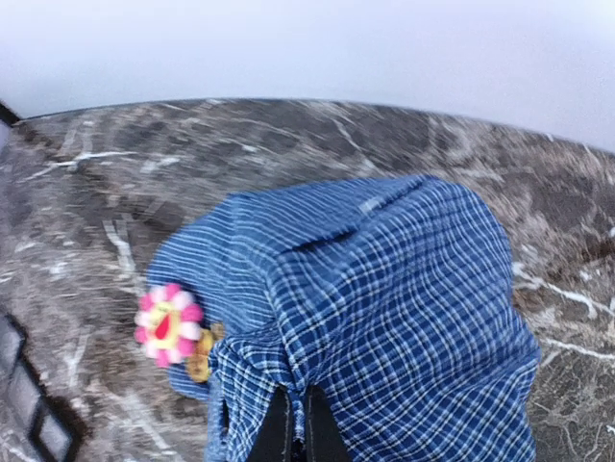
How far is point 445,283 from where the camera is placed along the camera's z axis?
0.477 feet

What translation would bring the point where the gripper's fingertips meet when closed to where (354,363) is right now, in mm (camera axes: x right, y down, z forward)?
(20, -3, 20)

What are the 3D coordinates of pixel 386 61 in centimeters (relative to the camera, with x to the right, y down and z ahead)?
(7.8, -15.0, 25.7)

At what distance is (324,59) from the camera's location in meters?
0.276

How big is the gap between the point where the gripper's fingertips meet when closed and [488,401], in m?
0.085

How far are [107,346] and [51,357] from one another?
3.88 inches

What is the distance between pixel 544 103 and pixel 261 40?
0.271 meters

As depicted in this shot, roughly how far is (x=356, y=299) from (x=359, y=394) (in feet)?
0.116

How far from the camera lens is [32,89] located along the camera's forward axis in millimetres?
404

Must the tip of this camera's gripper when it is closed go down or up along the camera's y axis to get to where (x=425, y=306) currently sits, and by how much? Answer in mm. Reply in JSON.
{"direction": "up", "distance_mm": 19}

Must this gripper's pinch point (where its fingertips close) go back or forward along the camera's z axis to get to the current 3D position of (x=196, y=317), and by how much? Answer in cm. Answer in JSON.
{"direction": "forward", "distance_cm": 13.0}

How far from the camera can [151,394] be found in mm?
249

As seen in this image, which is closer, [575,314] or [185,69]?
[575,314]

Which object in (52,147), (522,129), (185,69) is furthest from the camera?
(52,147)

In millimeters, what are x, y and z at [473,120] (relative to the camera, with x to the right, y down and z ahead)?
(171, -109, 279)

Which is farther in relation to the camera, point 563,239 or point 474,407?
point 563,239

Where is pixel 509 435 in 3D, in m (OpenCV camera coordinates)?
(0.092, 0.089, 0.104)

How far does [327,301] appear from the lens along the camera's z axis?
0.367 ft

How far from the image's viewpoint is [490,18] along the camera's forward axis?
7.16 inches

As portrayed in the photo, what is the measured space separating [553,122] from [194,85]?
1.284 feet

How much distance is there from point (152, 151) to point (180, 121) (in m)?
0.048

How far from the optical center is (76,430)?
247 mm

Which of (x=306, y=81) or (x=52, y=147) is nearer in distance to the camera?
(x=306, y=81)

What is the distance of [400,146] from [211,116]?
0.207 meters

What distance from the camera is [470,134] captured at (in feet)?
0.901

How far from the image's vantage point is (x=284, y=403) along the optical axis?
80 millimetres

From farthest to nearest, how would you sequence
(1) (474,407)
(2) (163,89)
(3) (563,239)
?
(2) (163,89), (3) (563,239), (1) (474,407)
